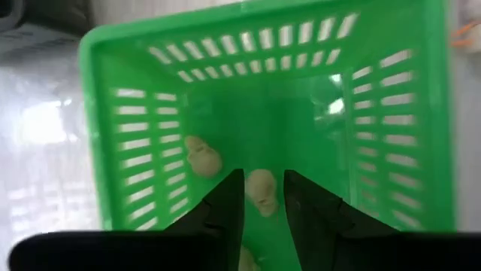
forward end effector travel left to the skull seen at column 261, row 191:
1.1 cm
fingertip-to-green bin seen at column 376, row 143 distance:
5.0 cm
pre-approach fingertip alignment for the skull seen at column 261, row 191:
left 0.0 cm, then down 1.3 cm
